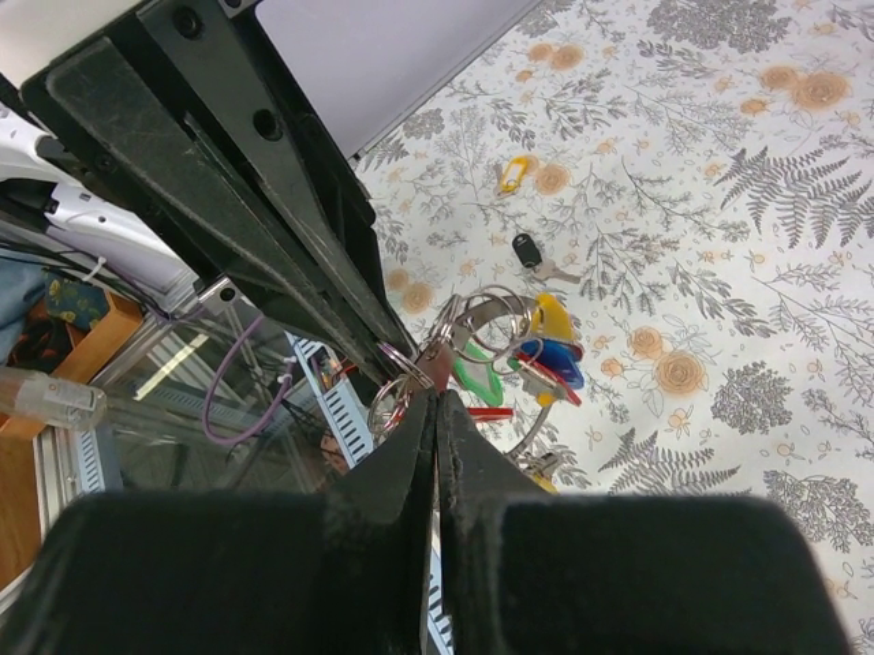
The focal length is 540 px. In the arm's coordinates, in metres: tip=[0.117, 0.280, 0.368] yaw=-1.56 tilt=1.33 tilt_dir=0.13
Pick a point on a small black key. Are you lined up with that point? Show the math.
Small black key: pixel (526, 249)
Spot straight below the gripper: (626, 521)
Error right in the picture ≈ -0.064 m
Error up in the picture ≈ 0.279 m
Picture right, in the arm's axes = (cos(yaw), sin(yaw)) = (cos(-1.56), sin(-1.56)) = (0.011, -1.000)
Picture up, in the arm's axes = (-sin(yaw), cos(yaw)) = (1.000, 0.011)
Move = error right * picture right + error up * picture up = -0.064 * (0.011, -1.000) + 0.279 * (1.000, 0.011) = (0.278, 0.067) m
Goal = tip + move = (0.117, 0.280) + (0.278, 0.067) = (0.395, 0.347) m
Distance to move = sqrt(0.278^2 + 0.067^2) = 0.286 m
Lined up (within 0.02 m)? 0.286 >= 0.02, so no
